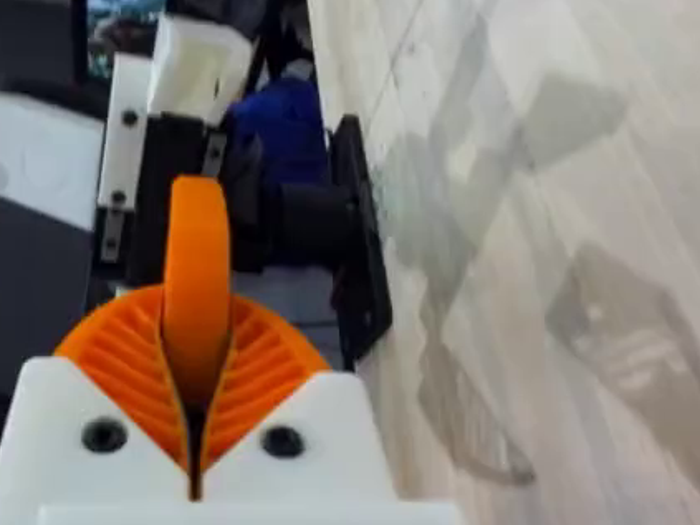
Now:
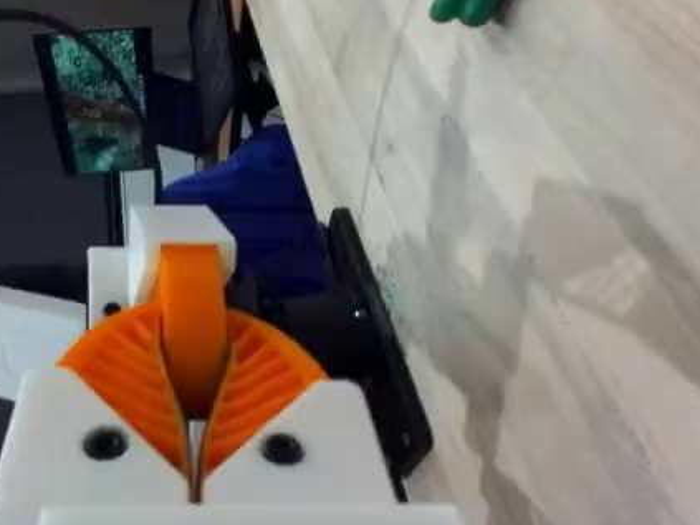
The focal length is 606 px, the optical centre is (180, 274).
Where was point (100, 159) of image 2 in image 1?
hidden
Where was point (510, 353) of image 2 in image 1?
[483, 226]
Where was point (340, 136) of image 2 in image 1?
[365, 47]
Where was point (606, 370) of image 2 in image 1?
[566, 224]
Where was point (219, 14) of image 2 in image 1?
out of view
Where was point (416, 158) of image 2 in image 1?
[435, 57]
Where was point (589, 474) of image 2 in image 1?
[529, 321]
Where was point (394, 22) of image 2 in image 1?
out of view
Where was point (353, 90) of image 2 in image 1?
out of view
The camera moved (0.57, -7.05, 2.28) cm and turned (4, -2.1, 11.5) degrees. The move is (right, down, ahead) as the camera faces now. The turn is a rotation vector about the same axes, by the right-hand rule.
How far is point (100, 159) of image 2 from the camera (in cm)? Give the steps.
Same point in image 1: hidden, so can't triangulate
Depth by eye ≈ 229.2 cm
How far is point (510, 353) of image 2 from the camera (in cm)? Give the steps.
Same point in image 1: (483, 226)
Lens distortion: small
With the camera's turn undone = (483, 226) rotated by (-4, 2.1, -11.5) degrees = (497, 205)
Disparity in y = 205 - 353 = -148 px
Pixels from centre = 205 - 274 = -69 px
Depth = (focal length · move down - pixels from centre · move ahead) / disparity = (606 · (-7.05) - (-69) · 2.28) / (-148) = (-4272.3 - (-157.32)) / (-148) = -4114.98 / (-148) = 27.8 cm
